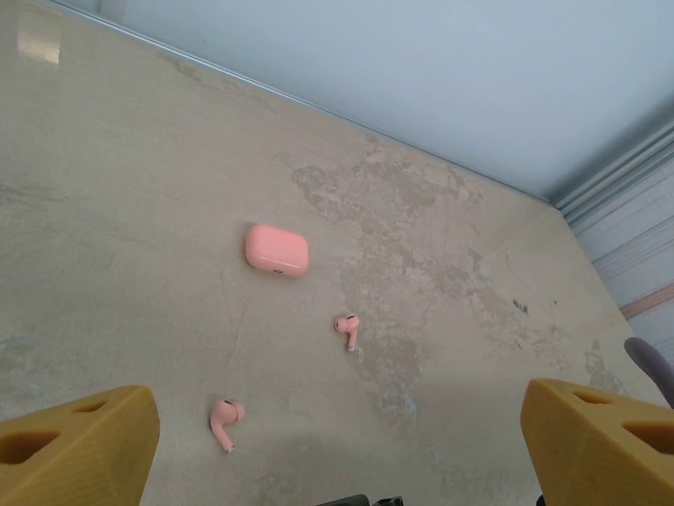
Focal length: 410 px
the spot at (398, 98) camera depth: 27.5 inches
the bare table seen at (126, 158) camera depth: 14.1 inches
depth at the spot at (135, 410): 3.4 inches
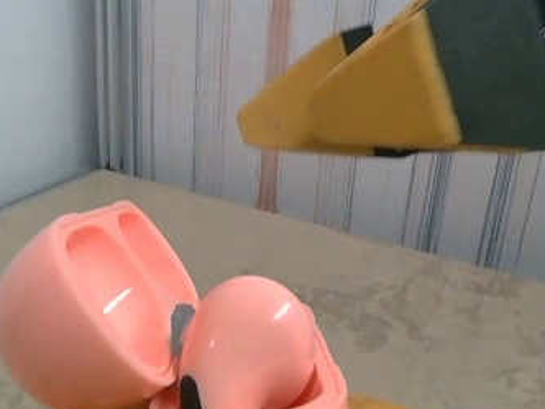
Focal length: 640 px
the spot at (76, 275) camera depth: 2.4 inches
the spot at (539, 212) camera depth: 29.2 inches
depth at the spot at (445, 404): 19.6 inches
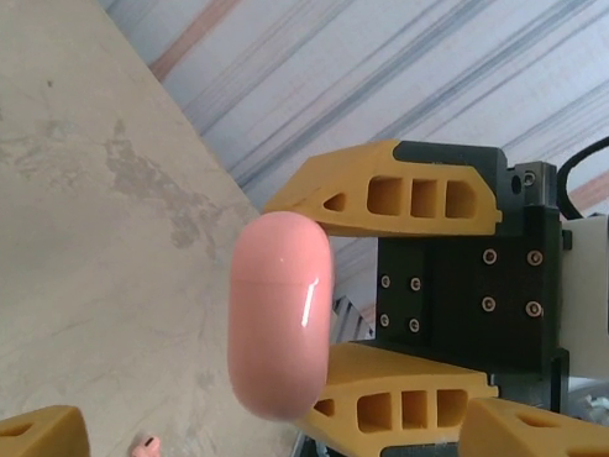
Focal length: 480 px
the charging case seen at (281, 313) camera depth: 3.5 inches
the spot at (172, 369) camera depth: 16.2 inches
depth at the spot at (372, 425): 5.3 inches
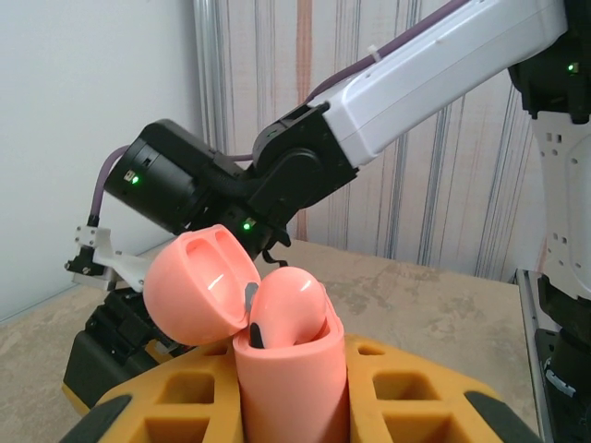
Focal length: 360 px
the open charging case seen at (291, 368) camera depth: 2.3 inches
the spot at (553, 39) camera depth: 10.0 inches
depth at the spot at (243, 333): 2.7 inches
